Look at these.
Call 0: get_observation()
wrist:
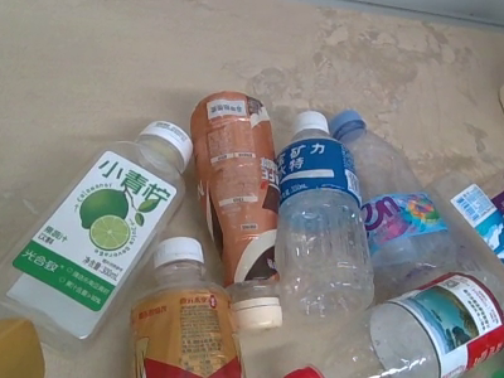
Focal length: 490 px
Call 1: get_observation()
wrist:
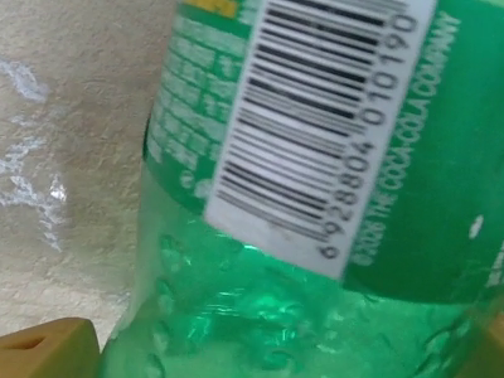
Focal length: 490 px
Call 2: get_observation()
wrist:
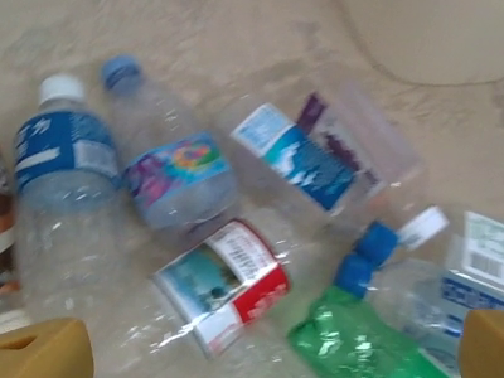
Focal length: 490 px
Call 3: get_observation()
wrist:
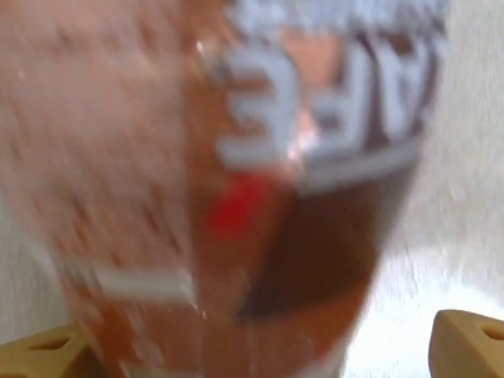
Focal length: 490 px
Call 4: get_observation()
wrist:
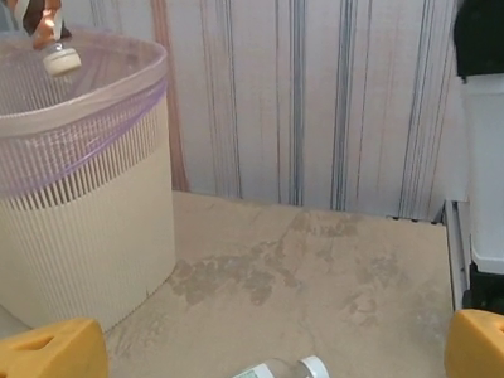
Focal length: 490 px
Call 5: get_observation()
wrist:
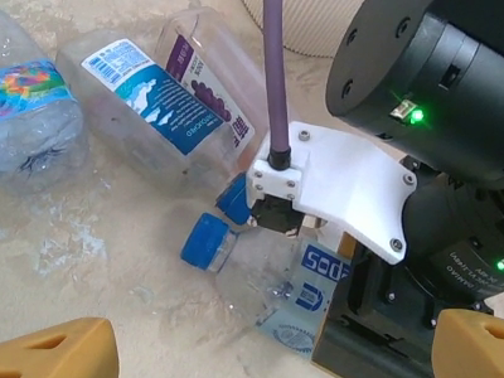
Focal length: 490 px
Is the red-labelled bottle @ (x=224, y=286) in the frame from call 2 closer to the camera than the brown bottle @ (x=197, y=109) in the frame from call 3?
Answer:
Nope
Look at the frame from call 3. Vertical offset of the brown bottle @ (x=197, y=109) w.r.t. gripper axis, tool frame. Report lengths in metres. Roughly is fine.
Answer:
0.06 m up
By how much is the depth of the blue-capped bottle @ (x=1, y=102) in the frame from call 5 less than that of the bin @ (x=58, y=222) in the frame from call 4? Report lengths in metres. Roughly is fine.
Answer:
0.21 m
